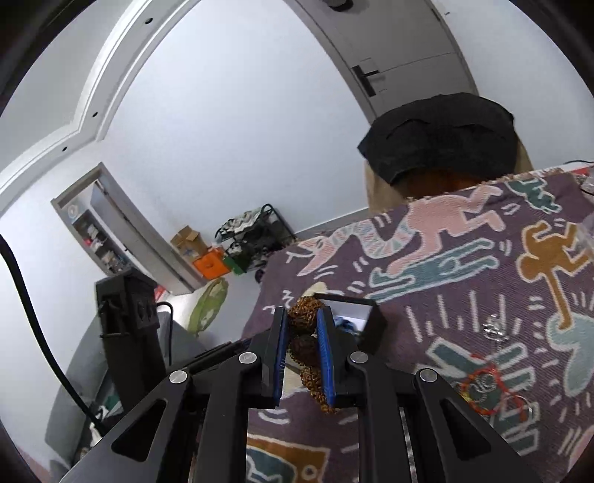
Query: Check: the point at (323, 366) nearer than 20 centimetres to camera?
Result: Yes.
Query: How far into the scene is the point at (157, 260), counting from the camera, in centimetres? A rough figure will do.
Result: Around 250 centimetres.
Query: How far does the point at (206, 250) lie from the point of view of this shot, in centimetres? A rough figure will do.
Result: Around 247 centimetres.
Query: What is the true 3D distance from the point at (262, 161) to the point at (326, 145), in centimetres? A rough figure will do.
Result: Around 51 centimetres.
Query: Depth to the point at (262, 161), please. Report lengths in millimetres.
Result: Around 1674 millimetres.
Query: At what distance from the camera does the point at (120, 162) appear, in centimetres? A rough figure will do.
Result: Around 183 centimetres.
